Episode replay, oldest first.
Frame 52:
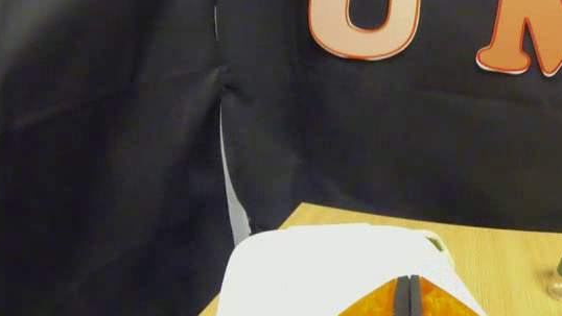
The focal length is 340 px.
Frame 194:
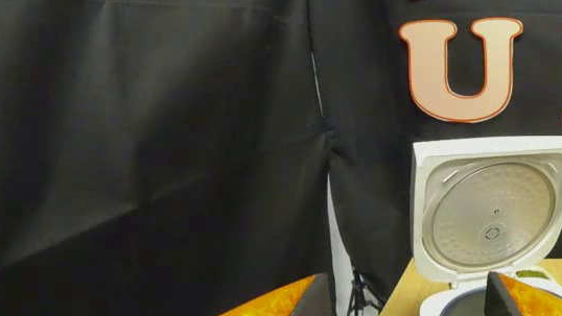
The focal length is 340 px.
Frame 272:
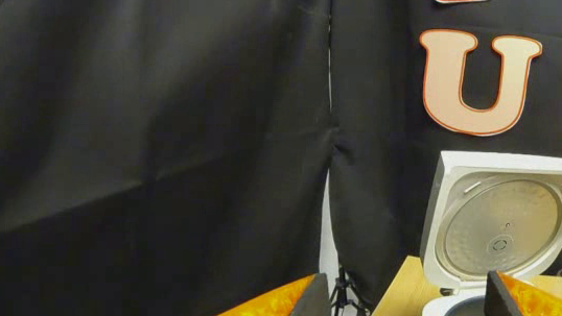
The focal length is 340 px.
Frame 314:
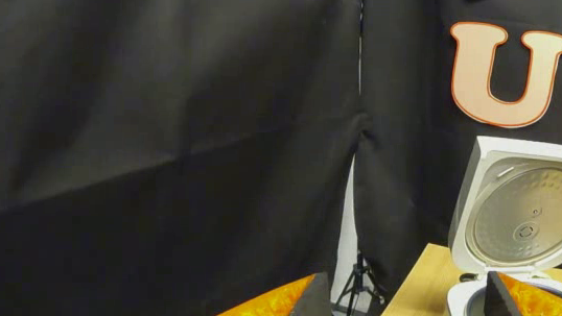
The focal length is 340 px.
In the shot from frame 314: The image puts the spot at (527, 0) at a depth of 0.611 m.
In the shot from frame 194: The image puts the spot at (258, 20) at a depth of 0.812 m.
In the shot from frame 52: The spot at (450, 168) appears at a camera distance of 0.715 m.
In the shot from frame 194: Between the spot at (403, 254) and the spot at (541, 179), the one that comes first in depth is the spot at (541, 179).
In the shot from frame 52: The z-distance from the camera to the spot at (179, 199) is 0.906 m.
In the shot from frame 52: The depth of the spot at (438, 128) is 0.697 m.
